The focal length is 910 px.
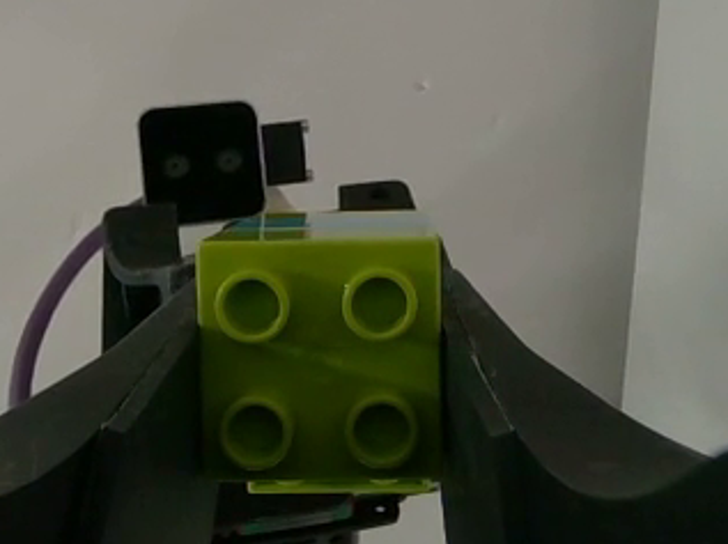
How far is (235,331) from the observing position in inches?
4.57

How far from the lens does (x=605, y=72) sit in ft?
2.353

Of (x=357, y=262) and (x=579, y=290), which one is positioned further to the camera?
(x=579, y=290)

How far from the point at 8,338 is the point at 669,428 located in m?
0.510

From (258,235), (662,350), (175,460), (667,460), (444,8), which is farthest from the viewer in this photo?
(444,8)

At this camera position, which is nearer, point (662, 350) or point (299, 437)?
point (299, 437)

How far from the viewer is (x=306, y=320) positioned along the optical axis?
4.62 inches

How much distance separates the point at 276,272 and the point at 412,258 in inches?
0.69

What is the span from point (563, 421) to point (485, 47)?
66.0 cm

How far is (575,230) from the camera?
747 millimetres

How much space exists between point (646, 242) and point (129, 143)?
404 mm

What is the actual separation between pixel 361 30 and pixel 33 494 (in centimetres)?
67.2

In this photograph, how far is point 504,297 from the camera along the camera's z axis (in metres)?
0.759

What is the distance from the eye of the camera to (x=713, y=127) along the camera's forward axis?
1.740 feet

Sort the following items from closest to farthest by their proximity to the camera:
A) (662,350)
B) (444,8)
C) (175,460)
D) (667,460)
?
(667,460), (175,460), (662,350), (444,8)

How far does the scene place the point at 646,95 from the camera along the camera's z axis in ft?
2.364

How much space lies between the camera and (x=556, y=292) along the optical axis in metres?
0.759

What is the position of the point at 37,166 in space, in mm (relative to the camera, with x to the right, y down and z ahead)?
(-259, -84, 716)

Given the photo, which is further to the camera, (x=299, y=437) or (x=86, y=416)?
(x=299, y=437)

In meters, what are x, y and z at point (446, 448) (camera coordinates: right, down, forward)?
(0.011, 0.022, 0.119)

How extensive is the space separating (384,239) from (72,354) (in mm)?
683

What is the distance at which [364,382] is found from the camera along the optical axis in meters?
0.117

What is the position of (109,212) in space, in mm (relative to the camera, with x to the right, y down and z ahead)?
(-78, -19, 278)
